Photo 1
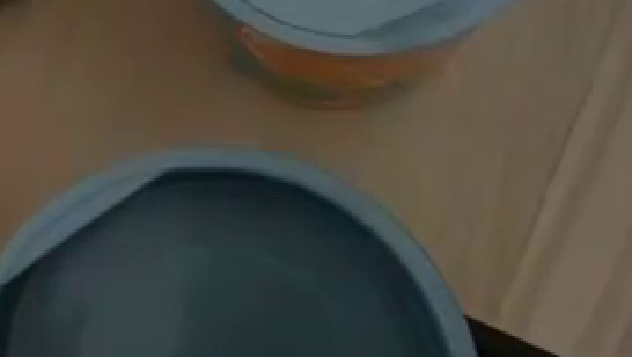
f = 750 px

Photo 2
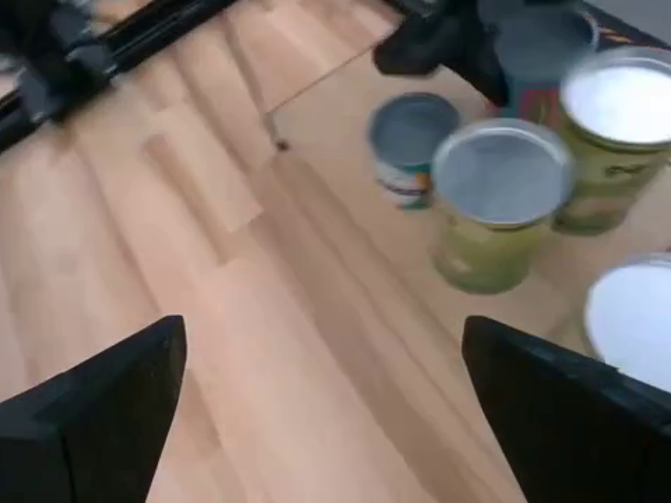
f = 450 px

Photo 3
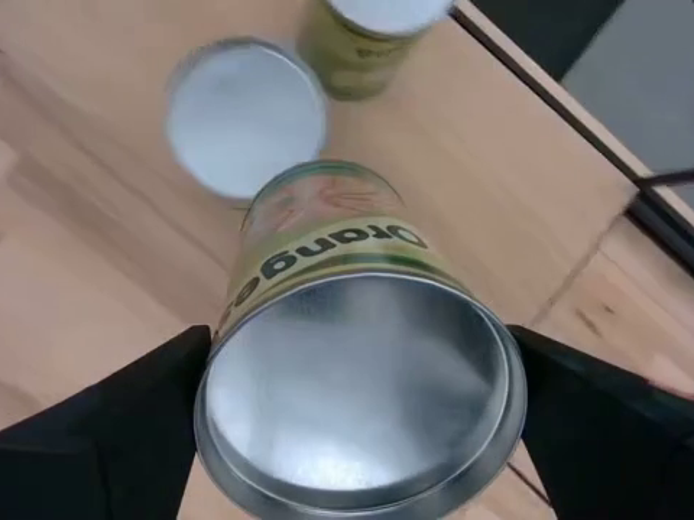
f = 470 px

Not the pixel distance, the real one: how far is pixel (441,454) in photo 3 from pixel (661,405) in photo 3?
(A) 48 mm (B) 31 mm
A
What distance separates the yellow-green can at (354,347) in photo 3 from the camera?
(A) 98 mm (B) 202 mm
A
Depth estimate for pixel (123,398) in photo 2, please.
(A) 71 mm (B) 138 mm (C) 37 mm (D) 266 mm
A
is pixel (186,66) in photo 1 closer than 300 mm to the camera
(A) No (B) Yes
B
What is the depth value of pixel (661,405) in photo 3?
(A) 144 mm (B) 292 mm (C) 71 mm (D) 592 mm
C
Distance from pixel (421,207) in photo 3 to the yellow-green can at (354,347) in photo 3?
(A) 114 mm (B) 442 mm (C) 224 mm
C
